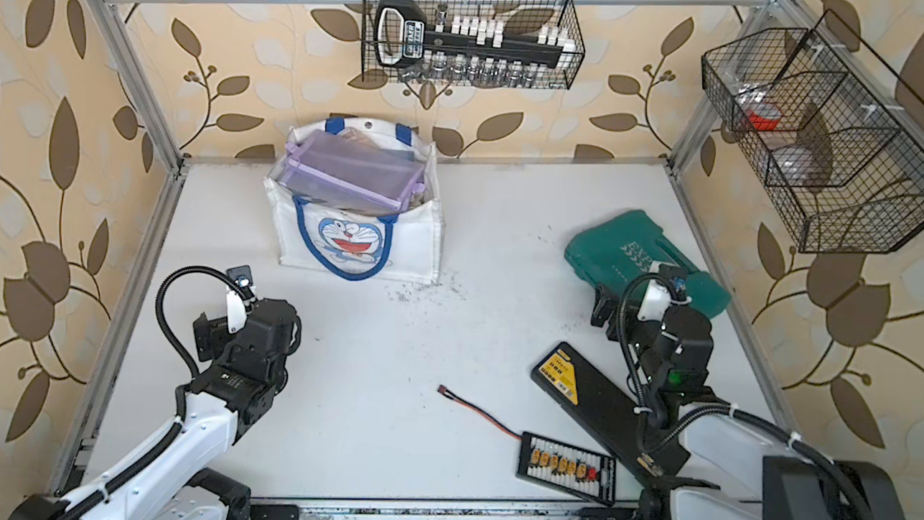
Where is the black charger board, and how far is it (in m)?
(556, 465), 0.798 m
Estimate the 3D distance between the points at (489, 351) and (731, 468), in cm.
43.6
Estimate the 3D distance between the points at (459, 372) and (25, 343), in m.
0.684
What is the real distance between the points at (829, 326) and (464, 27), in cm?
75.8
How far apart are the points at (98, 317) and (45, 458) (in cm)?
25.9
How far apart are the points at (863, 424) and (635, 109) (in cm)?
67.7
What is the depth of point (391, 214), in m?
0.849
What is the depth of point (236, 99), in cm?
113.7
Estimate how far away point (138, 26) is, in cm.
101.0
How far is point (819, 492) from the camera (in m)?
0.439
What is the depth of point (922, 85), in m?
0.686
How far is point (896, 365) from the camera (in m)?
0.717
